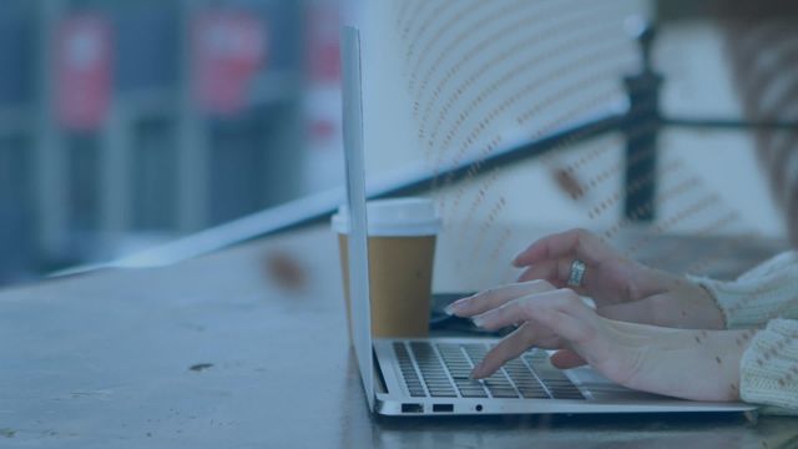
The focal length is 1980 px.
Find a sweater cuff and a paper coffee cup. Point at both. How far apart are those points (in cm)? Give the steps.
Sweater cuff: pixel (736, 302), depth ≈ 146.0 cm
Paper coffee cup: pixel (395, 263), depth ≈ 143.6 cm
Difference across the image ≈ 25.3 cm
Depth difference = 146.0 − 143.6 = 2.4 cm
Distance = √(difference across the image² + depth difference²) = √(25.3² + 2.4²) = 25.4 cm
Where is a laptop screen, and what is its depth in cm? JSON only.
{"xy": [357, 210], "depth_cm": 125.4}
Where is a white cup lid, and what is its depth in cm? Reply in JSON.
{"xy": [394, 217], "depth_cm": 142.3}
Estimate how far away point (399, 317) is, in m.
1.45
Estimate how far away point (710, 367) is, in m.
1.24
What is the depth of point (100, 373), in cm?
134.3
